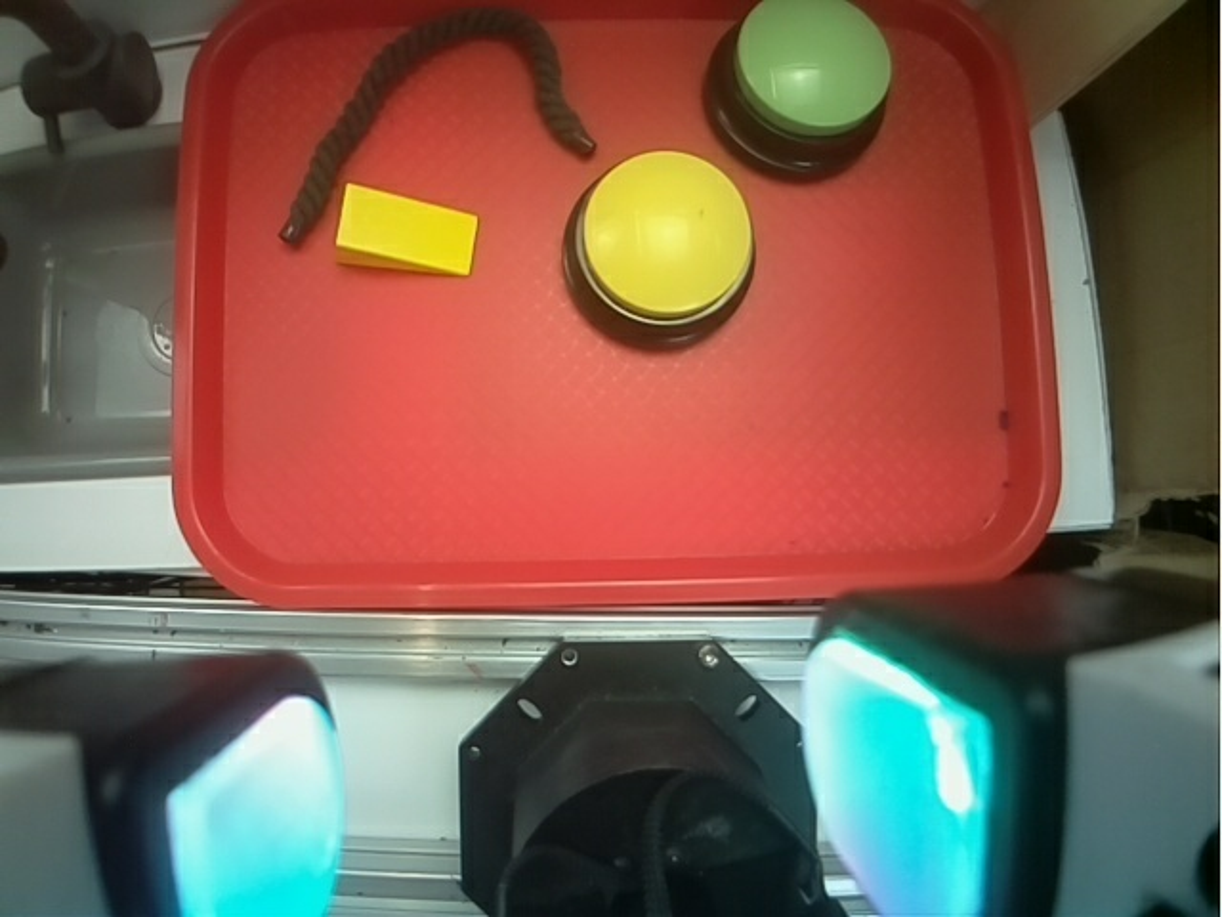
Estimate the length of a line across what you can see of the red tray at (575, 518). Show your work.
Actual size ~ 40.7 cm
Edge pixels: (176, 304), (1049, 304)
Size in pixels = 1049 - 176 = 873 px
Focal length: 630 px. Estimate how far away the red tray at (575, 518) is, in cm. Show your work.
Distance = focal length * actual size / size in pixels = 630 * 40.7 / 873 = 29.4 cm
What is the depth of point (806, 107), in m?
0.26
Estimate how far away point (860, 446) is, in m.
0.29
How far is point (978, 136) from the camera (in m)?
0.30
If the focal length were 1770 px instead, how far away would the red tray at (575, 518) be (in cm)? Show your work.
Distance = focal length * actual size / size in pixels = 1770 * 40.7 / 873 = 82.5 cm
